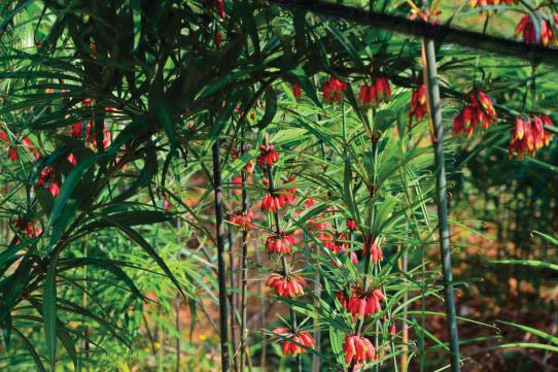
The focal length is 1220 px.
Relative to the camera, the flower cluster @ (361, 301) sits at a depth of 1518 mm.
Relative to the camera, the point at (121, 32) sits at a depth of 1497 mm.
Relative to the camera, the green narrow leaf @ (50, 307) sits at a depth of 1466 mm.
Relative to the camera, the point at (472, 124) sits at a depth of 1322 mm.
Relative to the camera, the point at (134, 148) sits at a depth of 1547 mm.
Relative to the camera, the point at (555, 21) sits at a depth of 1344 mm.
